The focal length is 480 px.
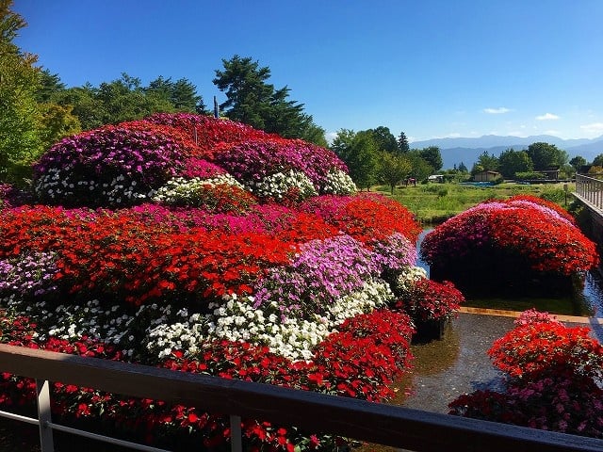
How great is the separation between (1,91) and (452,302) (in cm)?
1501

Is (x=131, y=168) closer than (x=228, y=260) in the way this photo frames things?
No

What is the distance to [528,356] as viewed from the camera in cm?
423

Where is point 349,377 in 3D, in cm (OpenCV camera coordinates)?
(36, 115, 363)

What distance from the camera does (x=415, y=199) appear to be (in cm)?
3288

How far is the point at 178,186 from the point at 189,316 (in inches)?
153

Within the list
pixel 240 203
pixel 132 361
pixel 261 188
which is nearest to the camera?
pixel 132 361

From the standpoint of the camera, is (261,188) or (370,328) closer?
(370,328)

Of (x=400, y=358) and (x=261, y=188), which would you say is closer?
(x=400, y=358)

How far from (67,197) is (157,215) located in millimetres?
2420

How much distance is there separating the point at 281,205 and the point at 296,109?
40058mm

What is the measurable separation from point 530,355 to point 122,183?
251 inches

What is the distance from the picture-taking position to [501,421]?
2.98 m

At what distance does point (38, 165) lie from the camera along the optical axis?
27.2ft

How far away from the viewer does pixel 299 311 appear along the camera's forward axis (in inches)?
175

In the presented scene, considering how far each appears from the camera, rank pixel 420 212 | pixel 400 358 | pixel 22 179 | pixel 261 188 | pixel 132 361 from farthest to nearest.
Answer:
pixel 420 212 → pixel 22 179 → pixel 261 188 → pixel 400 358 → pixel 132 361

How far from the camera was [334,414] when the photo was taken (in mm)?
1174

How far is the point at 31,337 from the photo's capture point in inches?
168

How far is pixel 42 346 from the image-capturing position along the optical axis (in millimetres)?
4262

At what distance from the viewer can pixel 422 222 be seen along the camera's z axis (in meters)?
21.4

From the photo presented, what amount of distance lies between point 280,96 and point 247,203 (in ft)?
138

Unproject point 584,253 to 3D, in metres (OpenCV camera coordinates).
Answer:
(5.21, 0.51, 8.78)

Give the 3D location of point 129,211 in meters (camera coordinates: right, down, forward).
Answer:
(-2.36, -0.20, 6.54)
